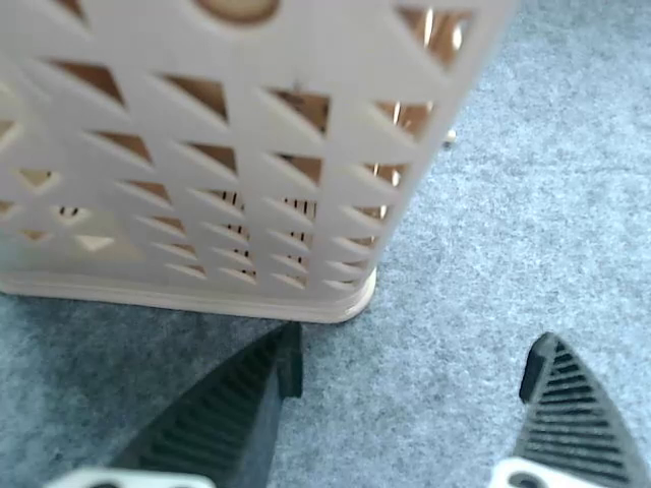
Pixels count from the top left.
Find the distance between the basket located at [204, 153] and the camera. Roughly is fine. Roughly 9 centimeters.
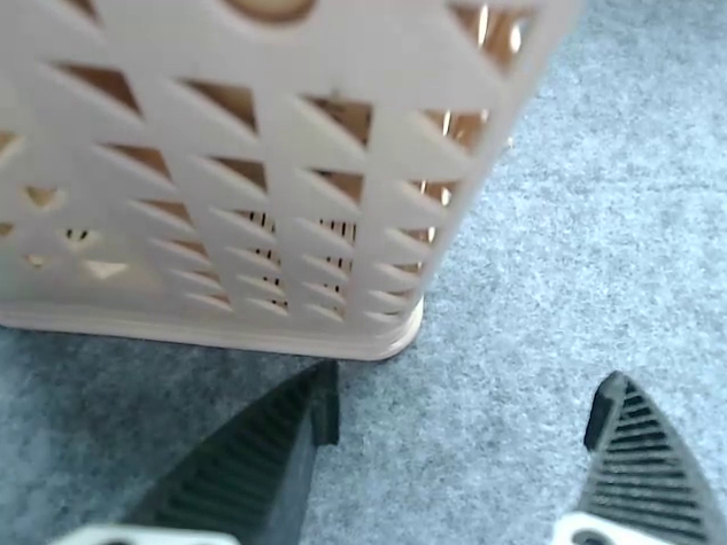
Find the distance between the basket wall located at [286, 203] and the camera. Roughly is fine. Roughly 10 centimeters.
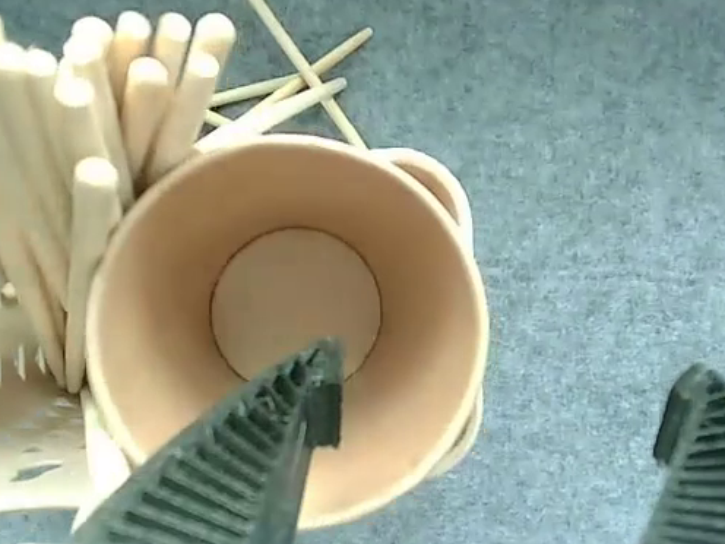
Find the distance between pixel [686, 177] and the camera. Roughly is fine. Roughly 32 centimeters.
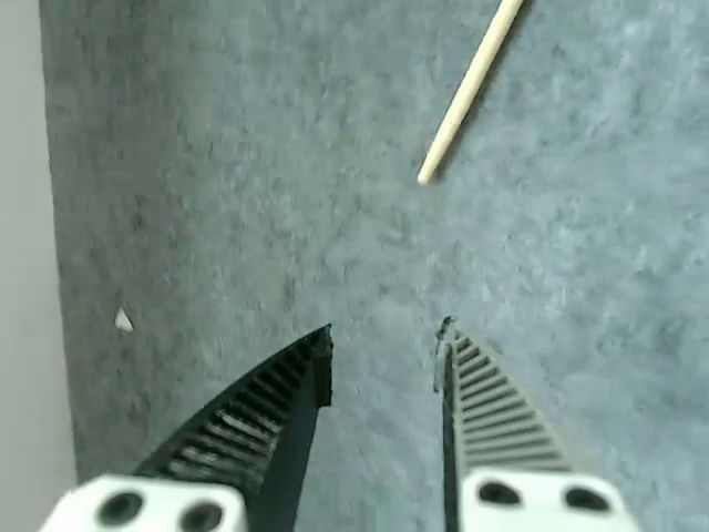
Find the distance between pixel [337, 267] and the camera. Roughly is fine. Roughly 20 centimeters.
